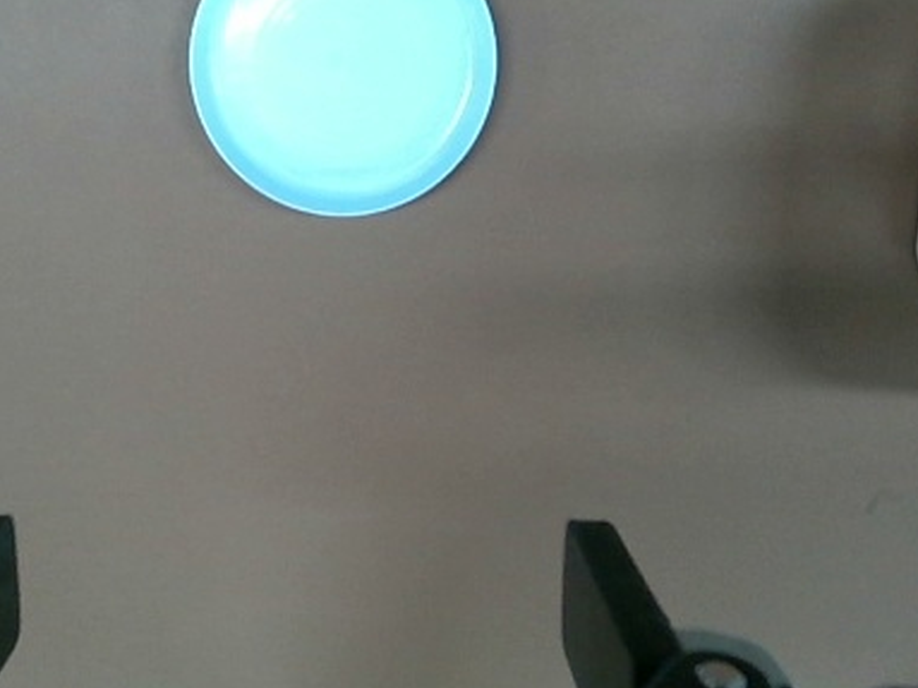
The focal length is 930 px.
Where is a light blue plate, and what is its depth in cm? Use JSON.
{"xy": [343, 32], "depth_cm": 56.5}
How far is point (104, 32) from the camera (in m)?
0.578
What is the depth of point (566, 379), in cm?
60.5
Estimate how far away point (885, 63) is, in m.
0.562
